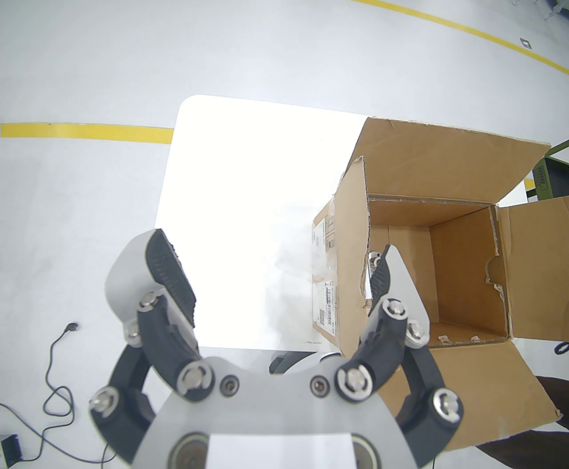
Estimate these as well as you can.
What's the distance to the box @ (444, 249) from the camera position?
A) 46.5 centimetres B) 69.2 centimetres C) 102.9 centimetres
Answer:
A
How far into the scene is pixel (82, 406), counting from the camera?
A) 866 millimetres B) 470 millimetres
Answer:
A
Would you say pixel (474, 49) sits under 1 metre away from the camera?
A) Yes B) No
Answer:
B
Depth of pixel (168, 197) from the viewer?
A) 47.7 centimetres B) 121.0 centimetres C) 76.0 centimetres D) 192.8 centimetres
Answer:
A
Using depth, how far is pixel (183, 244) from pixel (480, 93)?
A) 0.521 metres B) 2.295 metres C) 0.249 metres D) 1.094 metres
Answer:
B
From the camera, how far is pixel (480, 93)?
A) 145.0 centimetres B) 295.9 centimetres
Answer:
A
